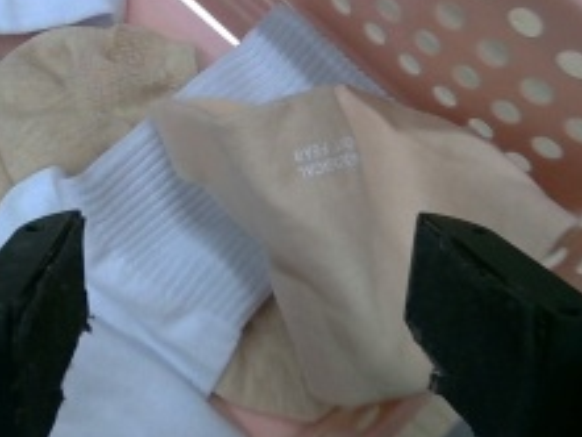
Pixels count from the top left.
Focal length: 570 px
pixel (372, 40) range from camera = 7.7 in
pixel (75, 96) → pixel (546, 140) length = 5.7 in
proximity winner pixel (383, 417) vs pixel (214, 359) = pixel (383, 417)
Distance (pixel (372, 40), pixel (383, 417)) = 4.6 in
